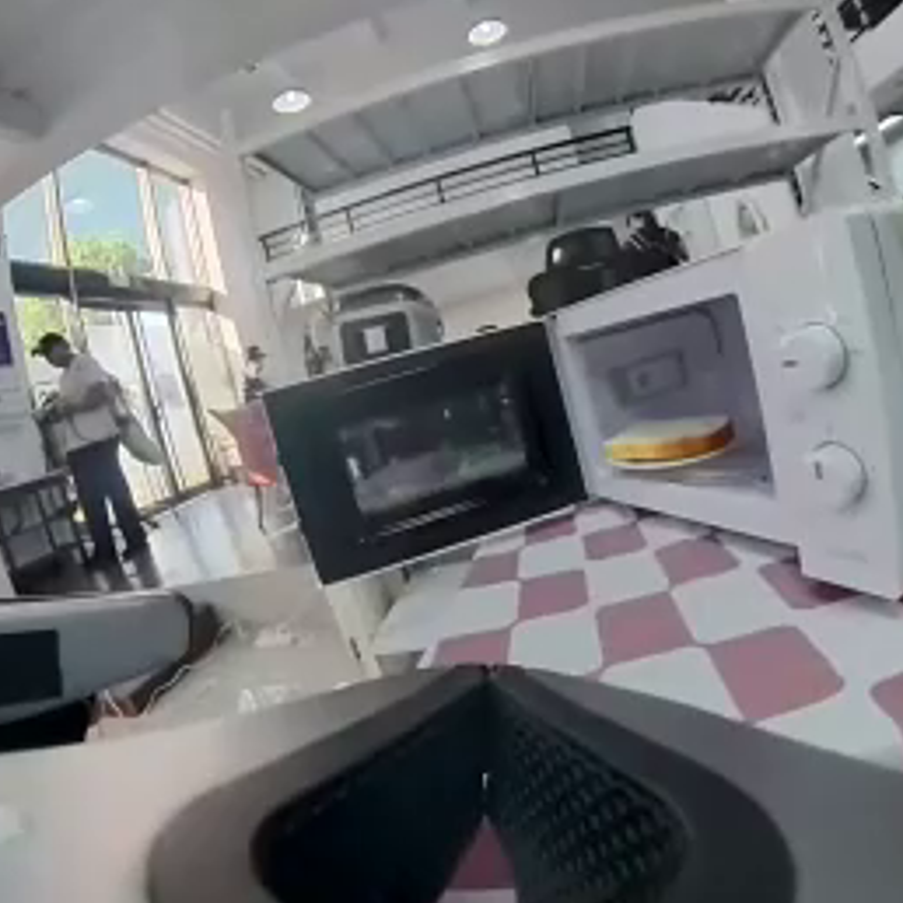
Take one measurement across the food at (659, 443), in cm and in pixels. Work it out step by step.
True size ~ 13.5 cm
Edge pixels: (606, 448), (731, 438)
Size in the image = sqrt((731 - 606)**2 + (448 - 438)**2) = 125 px
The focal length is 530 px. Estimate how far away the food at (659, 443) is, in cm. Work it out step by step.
Depth = focal length * true size / size in the image = 530 * 13.5 / 125 = 57.2 cm
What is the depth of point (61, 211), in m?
4.00
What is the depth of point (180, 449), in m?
5.14
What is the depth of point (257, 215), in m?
1.51
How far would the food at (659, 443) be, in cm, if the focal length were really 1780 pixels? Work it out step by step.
Depth = focal length * true size / size in the image = 1780 * 13.5 / 125 = 192.2 cm
